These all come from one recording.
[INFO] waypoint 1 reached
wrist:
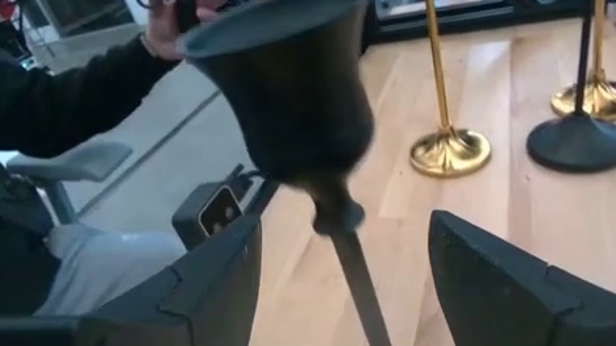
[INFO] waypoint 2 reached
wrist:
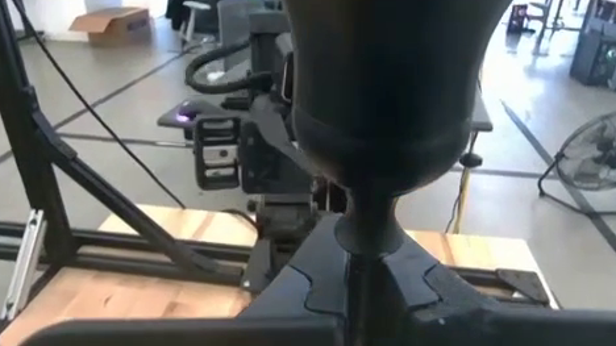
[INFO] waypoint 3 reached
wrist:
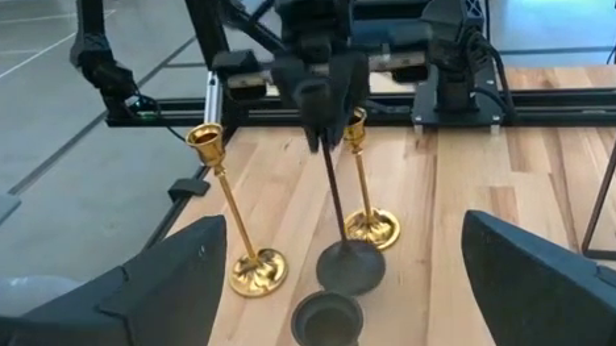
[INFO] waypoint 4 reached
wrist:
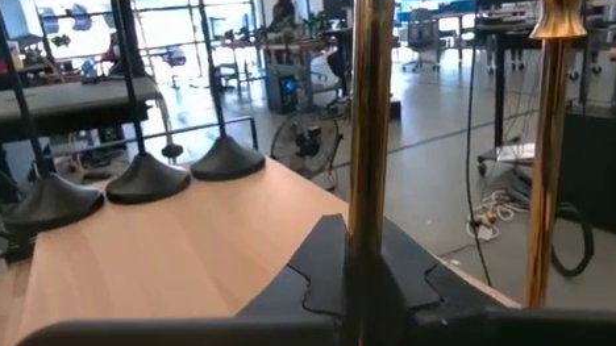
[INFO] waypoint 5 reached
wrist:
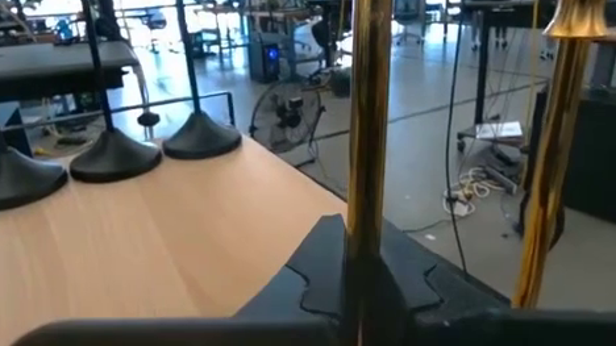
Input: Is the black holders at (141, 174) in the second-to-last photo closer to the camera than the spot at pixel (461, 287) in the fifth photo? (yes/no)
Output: no
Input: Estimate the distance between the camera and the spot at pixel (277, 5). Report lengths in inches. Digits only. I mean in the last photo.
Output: 192.6
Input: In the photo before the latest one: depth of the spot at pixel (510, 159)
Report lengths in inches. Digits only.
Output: 105.4
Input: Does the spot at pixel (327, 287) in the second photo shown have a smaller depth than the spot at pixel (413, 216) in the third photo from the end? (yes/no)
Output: yes
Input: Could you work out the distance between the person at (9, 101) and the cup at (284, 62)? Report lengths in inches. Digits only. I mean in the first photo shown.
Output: 30.8
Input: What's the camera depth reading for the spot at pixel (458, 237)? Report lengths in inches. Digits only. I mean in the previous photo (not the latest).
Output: 86.1
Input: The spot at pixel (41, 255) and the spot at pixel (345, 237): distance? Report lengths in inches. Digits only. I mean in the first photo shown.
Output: 31.4
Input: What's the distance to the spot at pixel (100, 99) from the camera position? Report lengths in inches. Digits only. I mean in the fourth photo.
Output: 36.9
